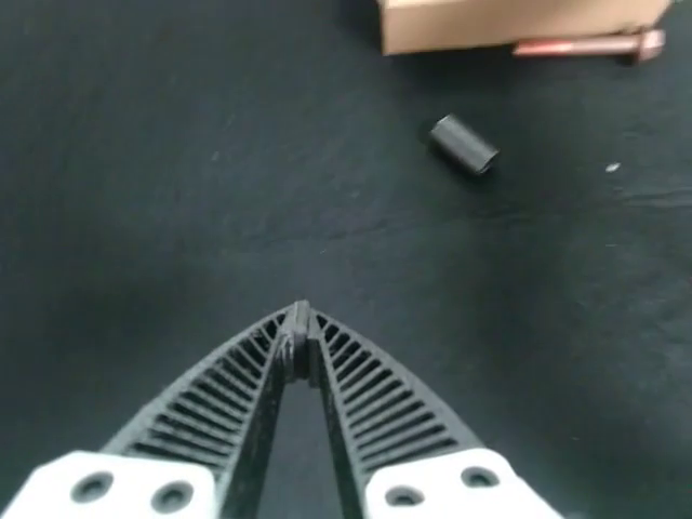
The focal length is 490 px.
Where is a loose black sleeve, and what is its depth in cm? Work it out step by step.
Position in the image: (465, 147)
Edges: (436, 124), (490, 167)
Size in pixels = √((490 − 436)² + (167 − 124)²) = 69 px
Actual size ≈ 3.7 cm
Distance from the camera = focal length × actual size ÷ size in pixels = 490 × 3.7 ÷ 69 = 26.3 cm
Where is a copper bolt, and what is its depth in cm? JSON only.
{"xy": [589, 45], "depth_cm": 27.2}
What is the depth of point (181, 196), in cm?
28.0
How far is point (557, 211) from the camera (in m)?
0.256
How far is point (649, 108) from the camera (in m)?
0.268
